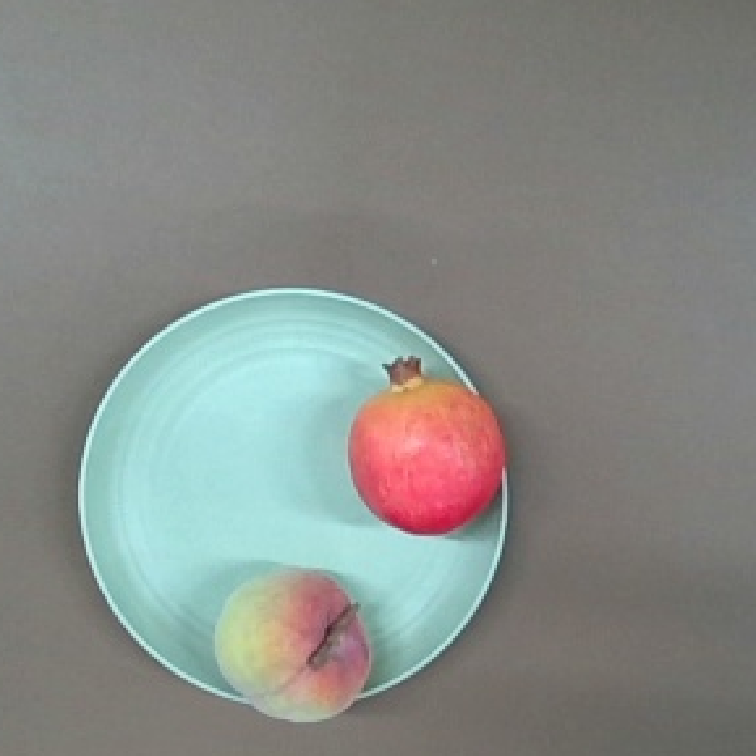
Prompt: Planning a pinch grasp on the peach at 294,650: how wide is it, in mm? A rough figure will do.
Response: 79 millimetres

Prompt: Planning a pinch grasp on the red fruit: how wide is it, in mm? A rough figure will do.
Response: 76 millimetres

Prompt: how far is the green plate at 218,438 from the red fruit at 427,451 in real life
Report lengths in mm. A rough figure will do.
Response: 131 millimetres

